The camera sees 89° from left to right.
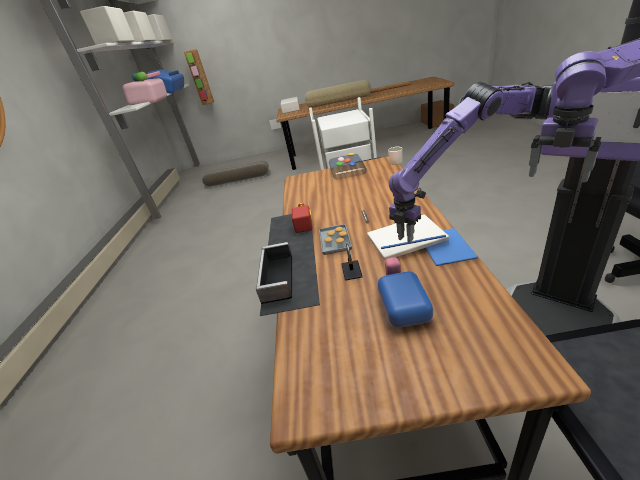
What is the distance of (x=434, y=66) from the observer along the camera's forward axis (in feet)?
16.561

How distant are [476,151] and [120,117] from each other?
4.018 meters

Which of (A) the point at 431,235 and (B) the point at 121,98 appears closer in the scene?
(A) the point at 431,235

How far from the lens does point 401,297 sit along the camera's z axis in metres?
1.013

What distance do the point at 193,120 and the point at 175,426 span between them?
472.5 cm

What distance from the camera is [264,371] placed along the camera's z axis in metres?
1.859

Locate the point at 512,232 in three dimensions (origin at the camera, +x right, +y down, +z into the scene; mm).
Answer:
(1482, -58, 2513)

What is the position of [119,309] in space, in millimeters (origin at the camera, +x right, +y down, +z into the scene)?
(-1595, 553, 2597)

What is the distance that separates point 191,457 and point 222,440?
150 mm

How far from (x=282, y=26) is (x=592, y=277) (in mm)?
4843

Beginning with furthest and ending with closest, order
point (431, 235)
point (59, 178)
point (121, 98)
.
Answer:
point (121, 98)
point (59, 178)
point (431, 235)

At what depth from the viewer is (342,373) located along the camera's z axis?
0.919 m

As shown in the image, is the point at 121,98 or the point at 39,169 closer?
the point at 39,169

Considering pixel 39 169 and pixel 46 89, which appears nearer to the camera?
pixel 39 169

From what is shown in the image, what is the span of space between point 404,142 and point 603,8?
232.7 centimetres

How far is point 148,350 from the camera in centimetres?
216.3

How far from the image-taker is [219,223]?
357.7cm

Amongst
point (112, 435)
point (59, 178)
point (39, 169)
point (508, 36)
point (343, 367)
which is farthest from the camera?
point (508, 36)

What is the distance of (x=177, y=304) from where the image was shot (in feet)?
8.257

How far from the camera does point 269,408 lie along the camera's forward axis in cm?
166.6

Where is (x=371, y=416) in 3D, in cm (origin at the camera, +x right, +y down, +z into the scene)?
(12.7, 43.5, 80.5)

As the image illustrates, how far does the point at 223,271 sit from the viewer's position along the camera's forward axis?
278.1 cm

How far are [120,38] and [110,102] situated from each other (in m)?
1.083
